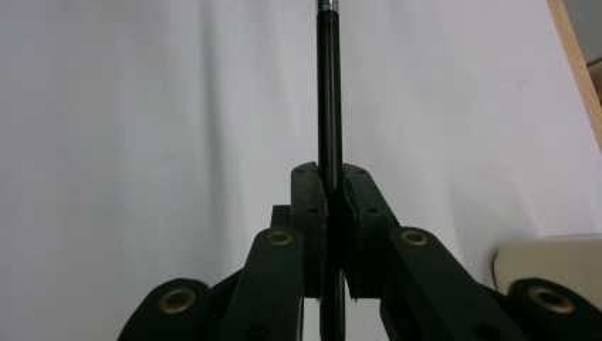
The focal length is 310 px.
Q: In this photo, does the thin black brush at (328, 85) lie less than 70 mm from the point the shot was taken from? (Y/N)
A: N
Q: How far off is the thin black brush at (328, 85) from pixel (56, 205) (mm)?
A: 132 mm
Q: how far away is pixel (16, 172) from the camera in this shot
Measure in mm.
A: 134 mm
Q: Is it the case that pixel (325, 144) lies farther from the camera than pixel (182, 206)? (Y/N)
A: N
Q: How far does the camera sit from pixel (337, 293) (mm)?
A: 87 mm
